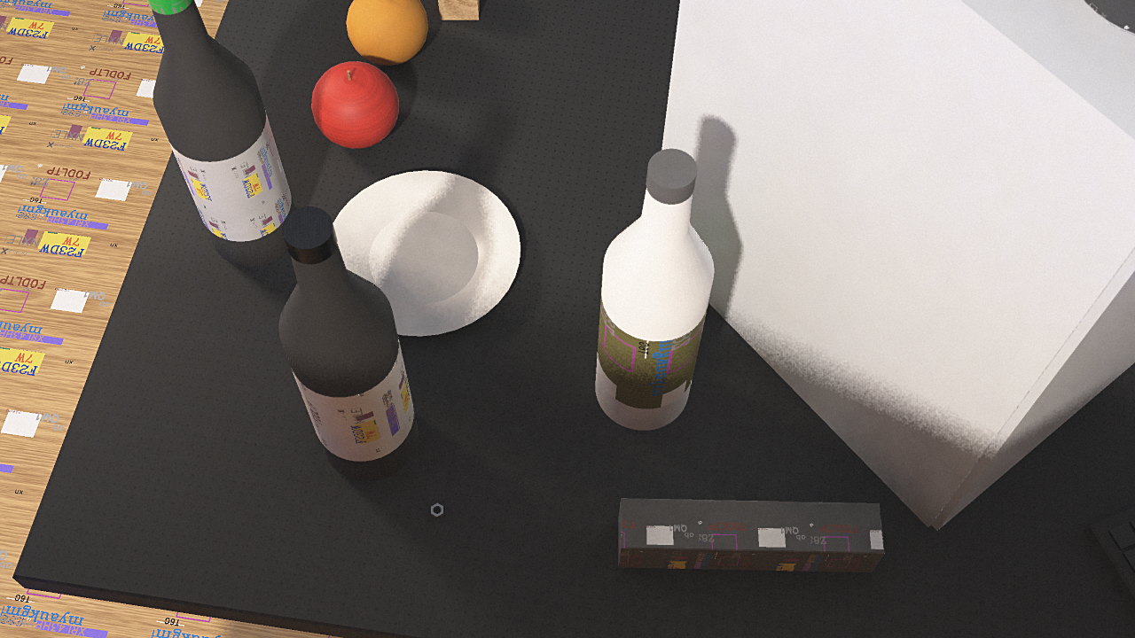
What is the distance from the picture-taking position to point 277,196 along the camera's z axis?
104.3 centimetres

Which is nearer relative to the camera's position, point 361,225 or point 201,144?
point 201,144

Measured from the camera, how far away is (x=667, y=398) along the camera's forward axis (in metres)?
0.980

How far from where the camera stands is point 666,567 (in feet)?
3.171

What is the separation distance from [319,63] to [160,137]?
882 millimetres

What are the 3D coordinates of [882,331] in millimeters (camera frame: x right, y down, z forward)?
(215, 9, 879)

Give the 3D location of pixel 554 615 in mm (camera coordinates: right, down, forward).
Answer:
(-9, 219, 951)

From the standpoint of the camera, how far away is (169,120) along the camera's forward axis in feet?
3.062

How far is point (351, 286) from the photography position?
2.672 ft

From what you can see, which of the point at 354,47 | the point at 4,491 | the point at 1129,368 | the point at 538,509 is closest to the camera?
the point at 538,509

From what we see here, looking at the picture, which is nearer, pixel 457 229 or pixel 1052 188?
pixel 1052 188

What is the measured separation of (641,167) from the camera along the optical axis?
1.150m

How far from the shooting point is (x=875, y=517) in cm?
94.3

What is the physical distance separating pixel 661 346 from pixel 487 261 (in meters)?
0.243

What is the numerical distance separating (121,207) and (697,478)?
1.236 m

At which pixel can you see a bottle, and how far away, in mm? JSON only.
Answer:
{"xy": [345, 355], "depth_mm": 832}

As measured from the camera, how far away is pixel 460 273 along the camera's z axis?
1090 mm

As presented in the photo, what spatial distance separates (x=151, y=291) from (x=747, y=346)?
0.502 metres
